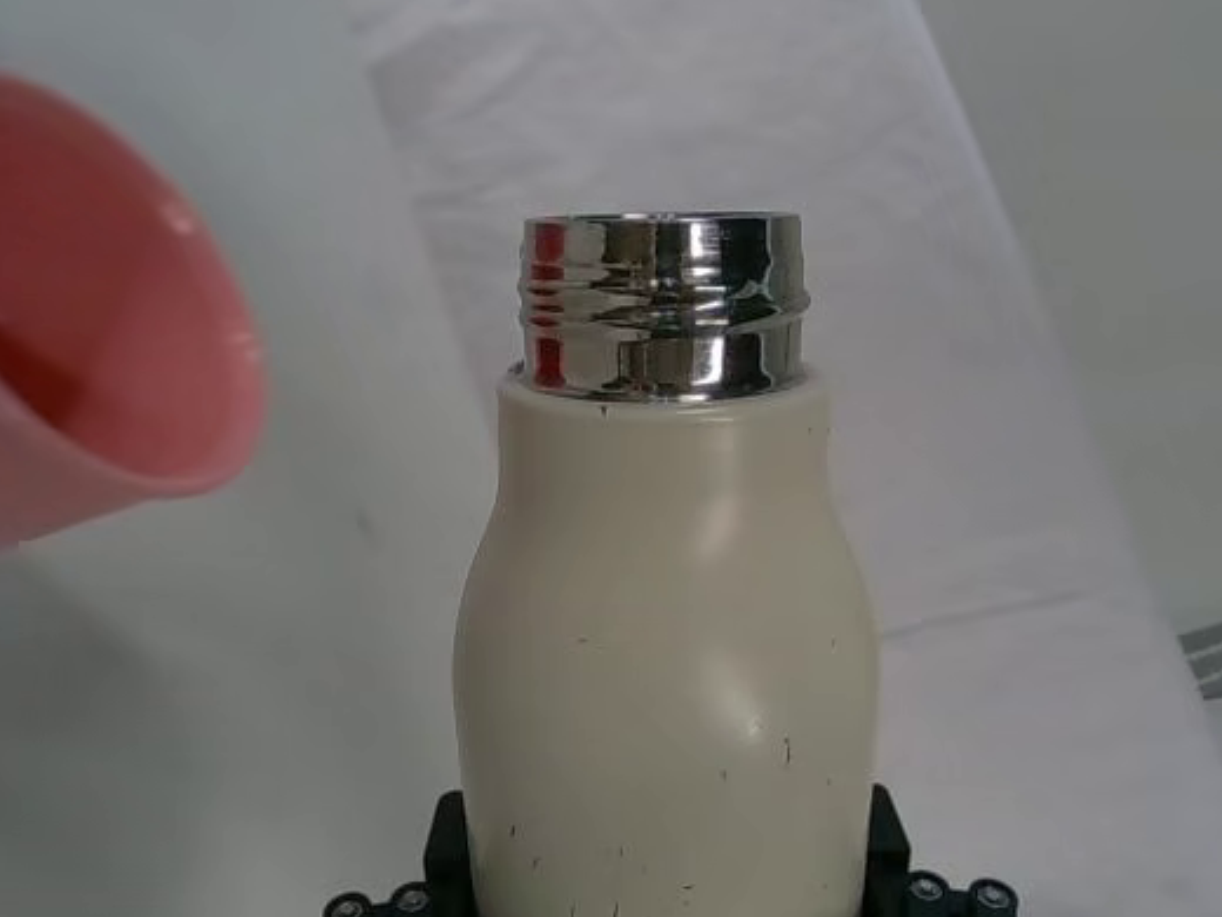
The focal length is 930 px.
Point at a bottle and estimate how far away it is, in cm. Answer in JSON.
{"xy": [663, 654], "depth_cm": 12.0}
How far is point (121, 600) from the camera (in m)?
0.230
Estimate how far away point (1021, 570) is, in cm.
50.3
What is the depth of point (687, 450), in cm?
11.7
